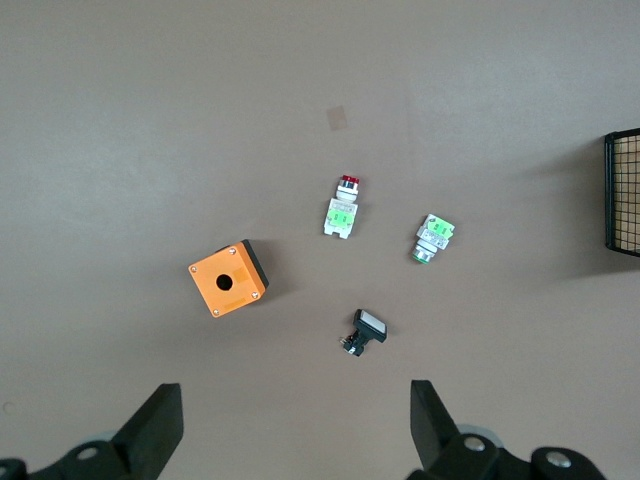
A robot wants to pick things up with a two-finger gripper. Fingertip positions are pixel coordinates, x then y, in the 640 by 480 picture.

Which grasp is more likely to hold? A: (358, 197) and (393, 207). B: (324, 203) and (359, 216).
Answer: B

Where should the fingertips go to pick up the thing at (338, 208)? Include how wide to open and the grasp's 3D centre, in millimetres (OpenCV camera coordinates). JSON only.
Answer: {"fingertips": [[323, 201], [363, 211]], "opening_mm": 57, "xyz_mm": [28, -53, 536]}

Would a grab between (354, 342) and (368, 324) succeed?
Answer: No

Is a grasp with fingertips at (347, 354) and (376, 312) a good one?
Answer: Yes

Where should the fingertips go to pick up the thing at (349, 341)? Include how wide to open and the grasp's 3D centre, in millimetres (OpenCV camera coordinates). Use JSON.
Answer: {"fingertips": [[340, 317], [394, 338]], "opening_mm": 85, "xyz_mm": [64, 121, 563]}

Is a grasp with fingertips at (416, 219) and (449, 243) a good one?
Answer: Yes

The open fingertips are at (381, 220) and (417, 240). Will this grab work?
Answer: No

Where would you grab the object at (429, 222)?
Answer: [[410, 228], [446, 249]]

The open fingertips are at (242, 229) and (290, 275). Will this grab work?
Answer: No

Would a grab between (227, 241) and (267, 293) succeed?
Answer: Yes

